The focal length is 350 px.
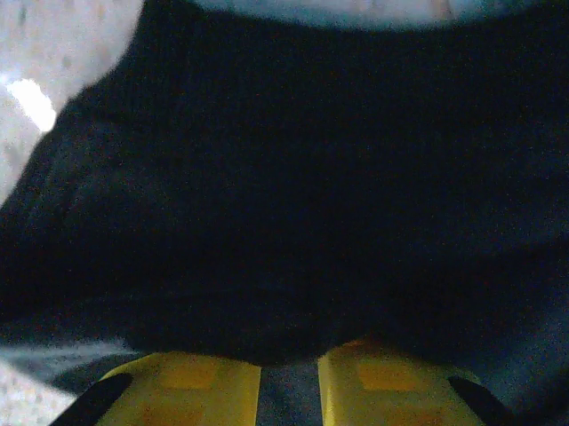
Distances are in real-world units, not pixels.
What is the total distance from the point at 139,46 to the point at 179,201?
3.1cm

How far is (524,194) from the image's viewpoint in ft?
0.250

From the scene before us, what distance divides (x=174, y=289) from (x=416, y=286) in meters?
0.059

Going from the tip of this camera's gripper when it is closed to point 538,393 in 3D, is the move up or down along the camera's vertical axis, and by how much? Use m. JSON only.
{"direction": "down", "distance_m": 0.021}

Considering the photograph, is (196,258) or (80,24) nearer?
(80,24)

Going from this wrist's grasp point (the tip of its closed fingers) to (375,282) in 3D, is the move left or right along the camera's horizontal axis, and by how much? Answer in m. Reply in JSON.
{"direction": "right", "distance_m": 0.021}

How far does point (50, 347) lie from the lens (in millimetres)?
81

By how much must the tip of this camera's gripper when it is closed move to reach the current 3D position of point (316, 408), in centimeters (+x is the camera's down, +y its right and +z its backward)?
(2.8, 0.9, -1.6)

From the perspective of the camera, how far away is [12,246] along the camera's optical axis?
0.255ft

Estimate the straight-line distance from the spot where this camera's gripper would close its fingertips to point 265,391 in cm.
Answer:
2.5

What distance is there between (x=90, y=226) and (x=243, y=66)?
0.159 ft

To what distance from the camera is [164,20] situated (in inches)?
2.43

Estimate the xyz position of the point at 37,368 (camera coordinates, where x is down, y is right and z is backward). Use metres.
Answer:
(0.043, -0.067, -0.093)

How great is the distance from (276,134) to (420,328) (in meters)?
0.062

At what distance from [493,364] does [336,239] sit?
0.062m

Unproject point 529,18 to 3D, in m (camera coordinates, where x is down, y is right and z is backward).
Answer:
(-0.037, 0.046, -0.065)

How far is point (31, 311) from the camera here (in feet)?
0.274

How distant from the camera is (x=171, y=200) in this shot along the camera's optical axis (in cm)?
7.5

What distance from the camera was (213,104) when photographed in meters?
0.069

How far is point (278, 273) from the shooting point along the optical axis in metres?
0.080

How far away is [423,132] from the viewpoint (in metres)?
0.072

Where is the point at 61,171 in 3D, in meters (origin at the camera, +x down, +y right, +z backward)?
(-0.009, -0.047, -0.072)

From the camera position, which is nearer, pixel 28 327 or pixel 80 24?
pixel 80 24

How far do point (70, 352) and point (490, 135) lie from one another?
107 millimetres
